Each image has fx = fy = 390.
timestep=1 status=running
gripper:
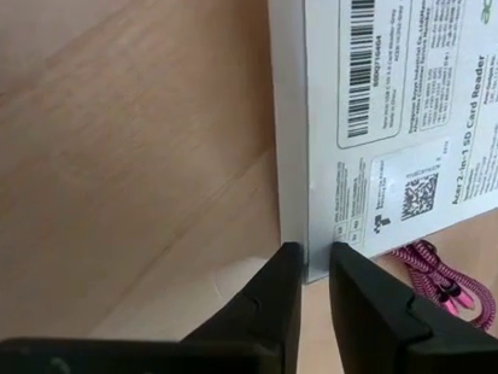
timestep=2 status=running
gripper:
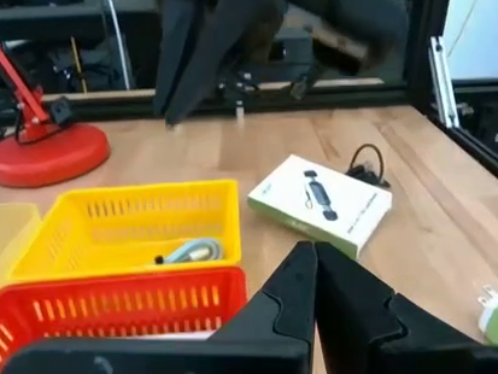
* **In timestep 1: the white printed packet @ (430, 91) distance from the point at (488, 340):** 2.6 inches.
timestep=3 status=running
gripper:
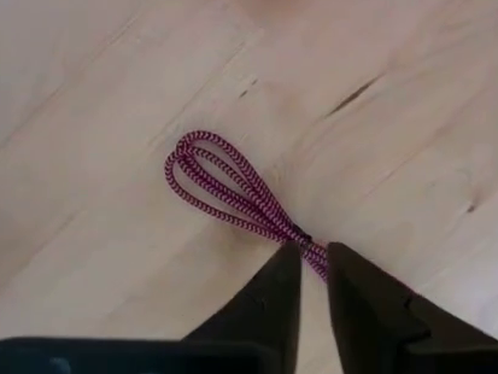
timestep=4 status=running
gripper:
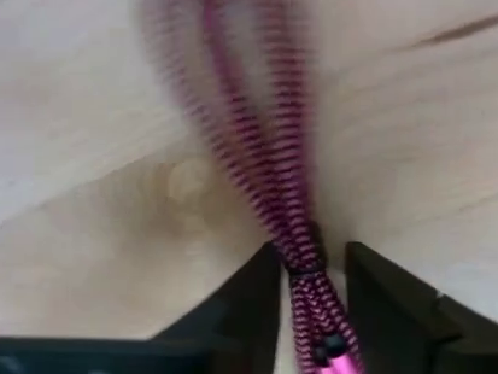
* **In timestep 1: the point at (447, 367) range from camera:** 1.7 inches.
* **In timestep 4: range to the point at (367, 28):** 3.3 inches.
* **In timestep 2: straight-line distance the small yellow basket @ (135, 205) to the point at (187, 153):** 7.9 inches.
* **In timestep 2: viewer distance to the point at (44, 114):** 20.1 inches.
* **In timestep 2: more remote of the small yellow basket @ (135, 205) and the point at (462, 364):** The small yellow basket @ (135, 205).
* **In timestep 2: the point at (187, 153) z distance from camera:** 21.3 inches.
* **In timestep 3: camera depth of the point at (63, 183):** 7.6 inches.
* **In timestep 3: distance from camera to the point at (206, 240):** 7.9 inches.
